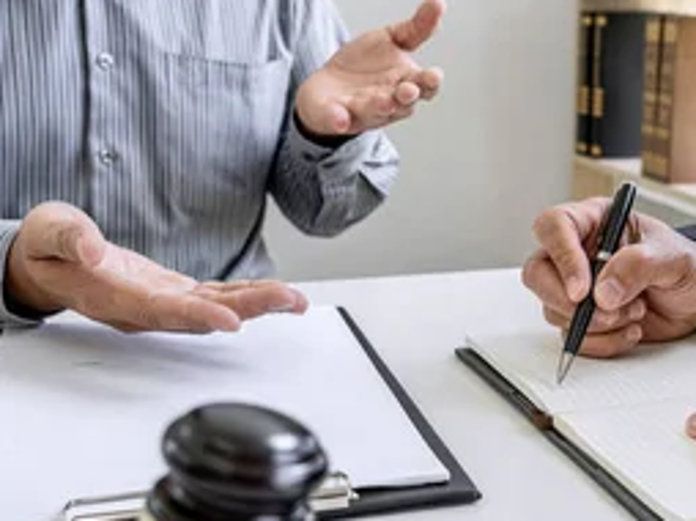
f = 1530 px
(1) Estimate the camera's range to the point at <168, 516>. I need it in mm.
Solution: 416 mm.
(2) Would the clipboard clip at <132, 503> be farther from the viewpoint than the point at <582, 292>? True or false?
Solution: False.
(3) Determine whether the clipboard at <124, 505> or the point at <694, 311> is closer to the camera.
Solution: The clipboard at <124, 505>.
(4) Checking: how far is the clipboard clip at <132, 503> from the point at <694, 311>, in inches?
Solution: 14.4 in.
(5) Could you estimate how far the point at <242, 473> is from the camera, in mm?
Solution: 403 mm.
